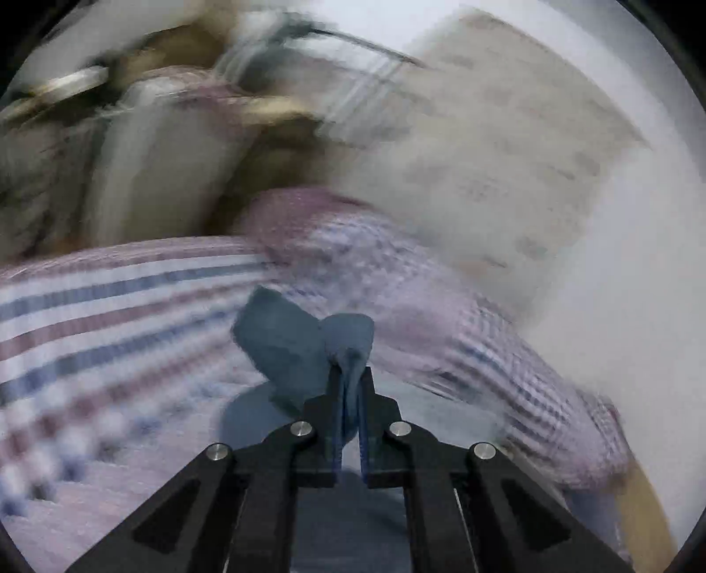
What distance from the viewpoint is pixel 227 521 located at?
0.157ft

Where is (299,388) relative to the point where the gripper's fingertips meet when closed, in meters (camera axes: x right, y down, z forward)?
(-0.029, 0.015, 0.026)

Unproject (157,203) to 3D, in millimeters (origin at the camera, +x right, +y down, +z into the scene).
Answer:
(-605, -327, 663)

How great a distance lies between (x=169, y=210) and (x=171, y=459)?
83.7 cm

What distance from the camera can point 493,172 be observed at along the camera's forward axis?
943mm

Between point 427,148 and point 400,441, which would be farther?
point 427,148

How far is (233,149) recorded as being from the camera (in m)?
0.760

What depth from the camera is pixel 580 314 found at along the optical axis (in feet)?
2.967

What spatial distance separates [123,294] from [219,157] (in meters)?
0.696

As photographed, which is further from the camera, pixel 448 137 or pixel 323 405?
pixel 448 137

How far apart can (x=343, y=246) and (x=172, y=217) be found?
0.629 metres

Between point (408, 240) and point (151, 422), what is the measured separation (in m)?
0.860

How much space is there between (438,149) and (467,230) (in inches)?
15.08

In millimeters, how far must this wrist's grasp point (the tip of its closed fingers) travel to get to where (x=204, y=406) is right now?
215

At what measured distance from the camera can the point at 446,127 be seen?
96.0 cm

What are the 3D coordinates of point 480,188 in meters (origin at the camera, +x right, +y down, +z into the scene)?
(0.562, -0.500, 0.977)

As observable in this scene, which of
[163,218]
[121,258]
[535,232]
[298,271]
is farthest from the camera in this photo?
[535,232]

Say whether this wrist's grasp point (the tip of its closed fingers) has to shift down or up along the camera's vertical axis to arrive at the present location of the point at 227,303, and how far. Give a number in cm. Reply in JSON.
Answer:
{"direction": "up", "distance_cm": 4.0}

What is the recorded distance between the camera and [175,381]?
0.821 feet

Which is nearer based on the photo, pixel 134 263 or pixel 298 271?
pixel 134 263

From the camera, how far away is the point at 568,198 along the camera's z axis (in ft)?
2.736

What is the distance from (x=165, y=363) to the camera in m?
0.255

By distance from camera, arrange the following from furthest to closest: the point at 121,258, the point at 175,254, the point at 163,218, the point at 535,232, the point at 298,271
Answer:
the point at 535,232 > the point at 163,218 > the point at 298,271 > the point at 175,254 > the point at 121,258

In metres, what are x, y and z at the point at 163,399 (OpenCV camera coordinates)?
(-0.190, 0.097, 0.222)

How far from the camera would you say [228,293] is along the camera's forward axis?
1.412 ft

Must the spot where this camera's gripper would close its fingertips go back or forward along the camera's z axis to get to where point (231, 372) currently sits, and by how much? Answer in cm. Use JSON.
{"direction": "forward", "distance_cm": 19.0}

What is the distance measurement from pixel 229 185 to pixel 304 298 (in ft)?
2.135
